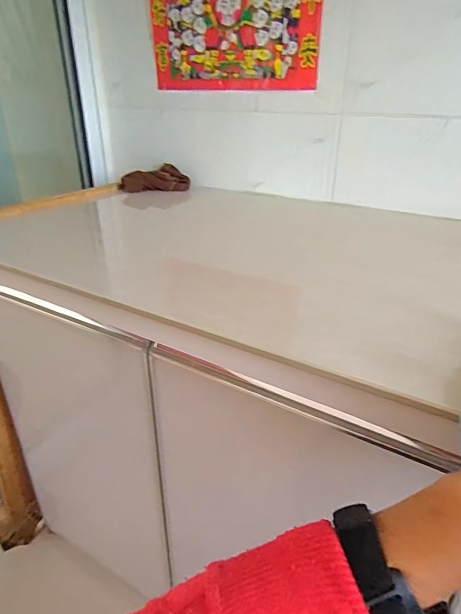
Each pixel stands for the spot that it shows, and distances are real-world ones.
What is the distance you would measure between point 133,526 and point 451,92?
1.218 m

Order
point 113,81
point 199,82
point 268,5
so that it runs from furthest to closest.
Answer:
1. point 113,81
2. point 199,82
3. point 268,5

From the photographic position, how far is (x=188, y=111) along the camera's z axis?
37.71 inches

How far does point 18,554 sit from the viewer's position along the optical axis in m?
1.033

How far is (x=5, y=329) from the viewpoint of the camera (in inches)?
41.34

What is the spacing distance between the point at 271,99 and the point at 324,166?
0.171 meters

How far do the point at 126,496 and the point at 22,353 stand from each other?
0.478 m

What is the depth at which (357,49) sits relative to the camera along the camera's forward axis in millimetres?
731

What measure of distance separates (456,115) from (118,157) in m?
0.772

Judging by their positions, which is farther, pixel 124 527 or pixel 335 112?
pixel 124 527

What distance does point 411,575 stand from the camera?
0.739ft

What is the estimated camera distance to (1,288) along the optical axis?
811 mm

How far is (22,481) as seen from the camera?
1026mm

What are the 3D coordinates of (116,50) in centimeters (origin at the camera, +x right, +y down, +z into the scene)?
(-27.4, -61.4, 101.4)

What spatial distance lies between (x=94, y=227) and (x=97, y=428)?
563 millimetres

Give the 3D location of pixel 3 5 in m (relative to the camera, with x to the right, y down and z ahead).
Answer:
(-0.610, -0.810, 1.137)

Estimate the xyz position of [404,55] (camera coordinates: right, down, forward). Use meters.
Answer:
(0.286, -0.416, 0.698)

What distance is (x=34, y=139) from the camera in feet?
3.815

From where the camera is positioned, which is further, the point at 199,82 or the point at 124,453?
the point at 124,453

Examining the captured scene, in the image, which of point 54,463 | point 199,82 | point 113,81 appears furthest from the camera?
point 54,463

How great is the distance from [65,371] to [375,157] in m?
0.956

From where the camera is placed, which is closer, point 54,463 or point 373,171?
point 373,171

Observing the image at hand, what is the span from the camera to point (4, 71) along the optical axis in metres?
1.196
